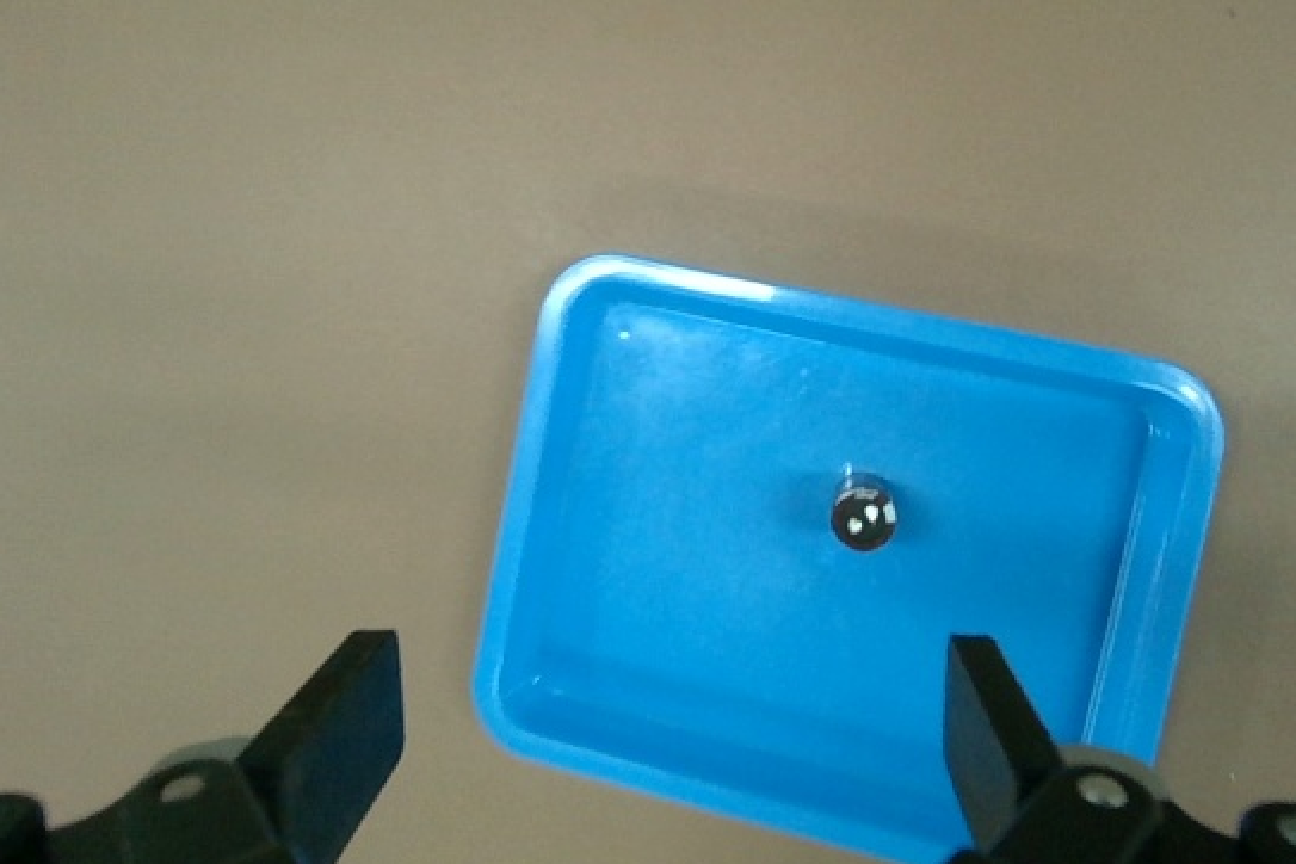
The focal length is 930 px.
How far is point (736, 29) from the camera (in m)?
0.484
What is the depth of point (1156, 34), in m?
0.457
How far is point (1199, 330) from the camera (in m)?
0.456
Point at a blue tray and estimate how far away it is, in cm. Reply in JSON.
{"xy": [688, 645], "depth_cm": 49.0}
